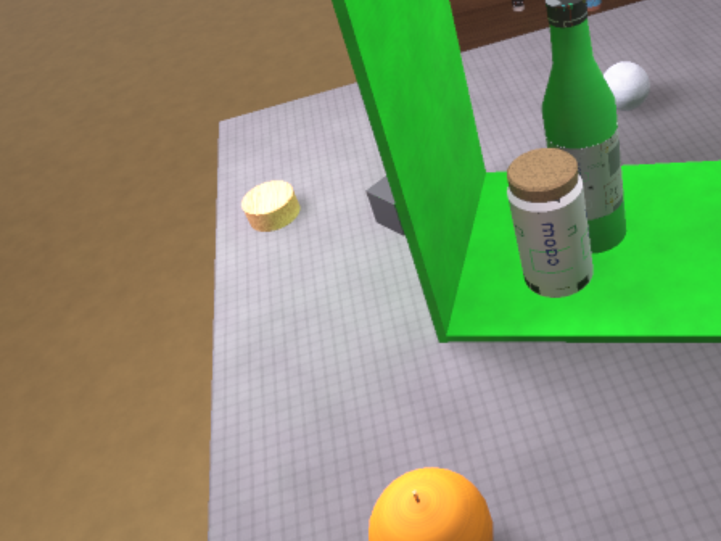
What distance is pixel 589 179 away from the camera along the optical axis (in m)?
0.65

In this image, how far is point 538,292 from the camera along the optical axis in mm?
678

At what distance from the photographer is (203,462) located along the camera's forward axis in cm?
172.5

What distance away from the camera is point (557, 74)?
2.002 feet

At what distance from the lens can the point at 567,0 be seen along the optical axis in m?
0.57
